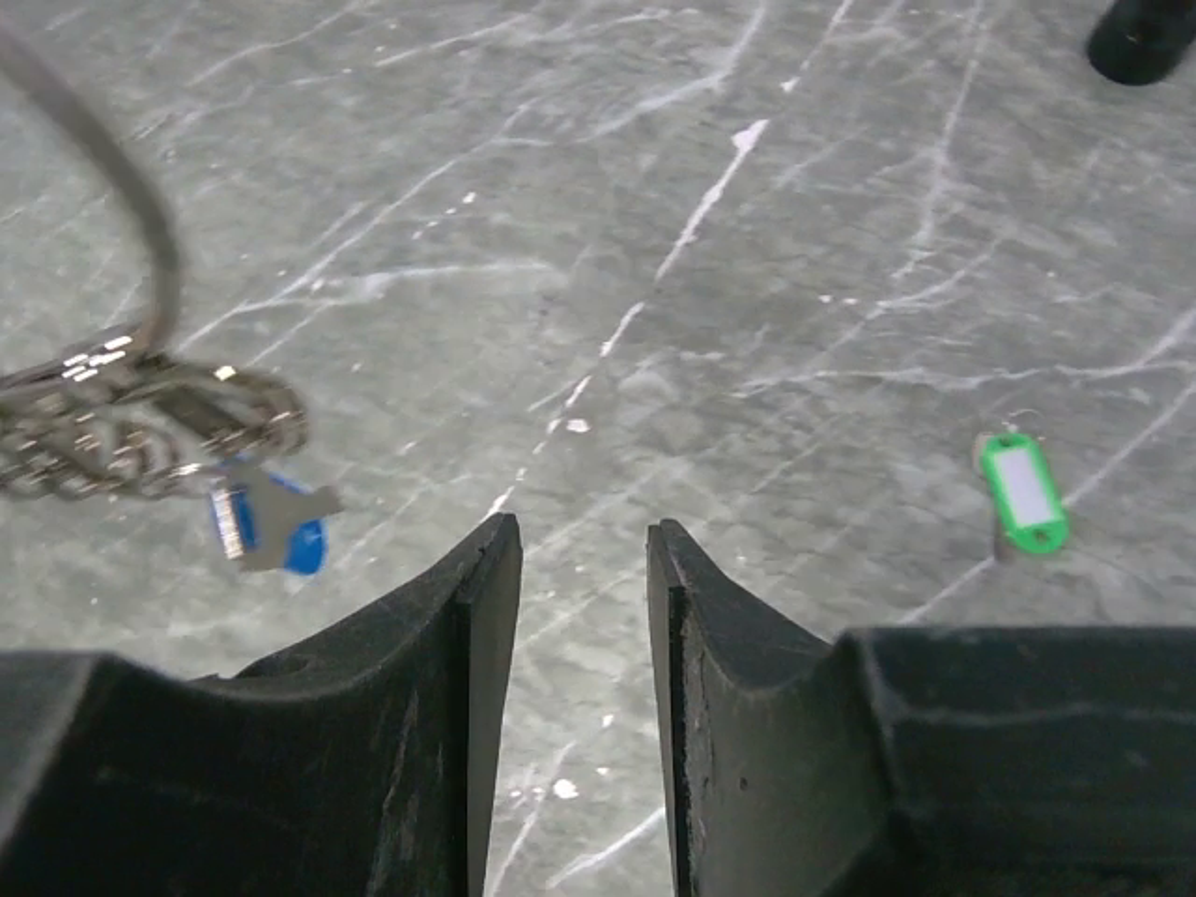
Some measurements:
In the real world, how long is the green-tagged key? Measure in inches. Answer in JSON.
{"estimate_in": 1.9}
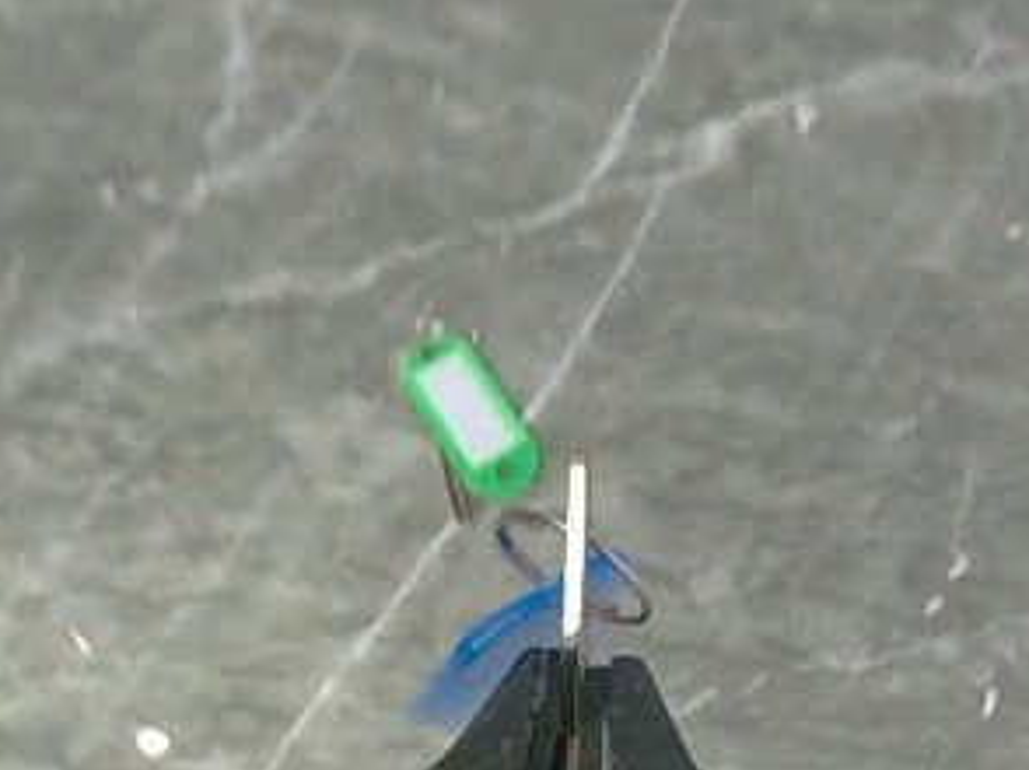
In the real world, how long is the green tag? Measure in inches. Answer in JSON.
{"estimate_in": 1.9}
